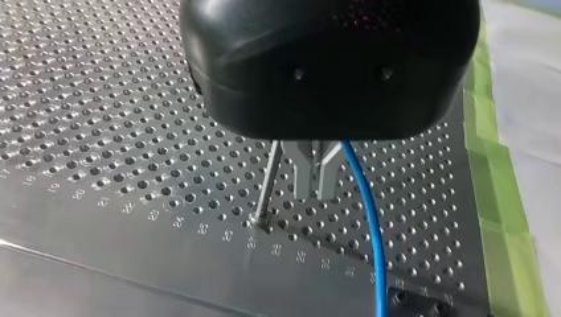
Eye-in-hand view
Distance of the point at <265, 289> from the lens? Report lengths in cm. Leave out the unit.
29.2
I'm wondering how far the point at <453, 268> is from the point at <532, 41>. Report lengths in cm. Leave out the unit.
51.2
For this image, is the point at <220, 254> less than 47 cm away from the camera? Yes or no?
Yes.
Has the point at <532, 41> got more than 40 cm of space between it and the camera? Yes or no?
Yes.
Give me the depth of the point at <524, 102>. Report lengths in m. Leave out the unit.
0.533
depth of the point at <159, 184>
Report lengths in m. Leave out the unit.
0.334
